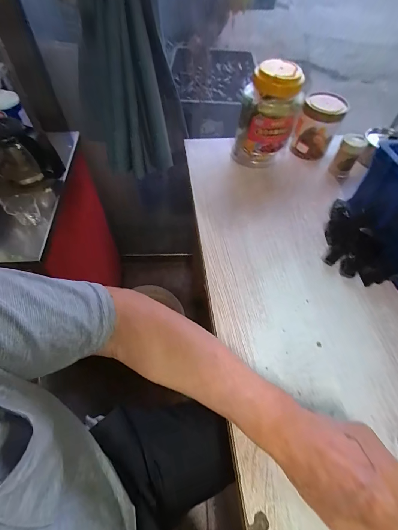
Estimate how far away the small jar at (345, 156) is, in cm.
54.9
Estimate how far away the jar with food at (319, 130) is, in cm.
55.0
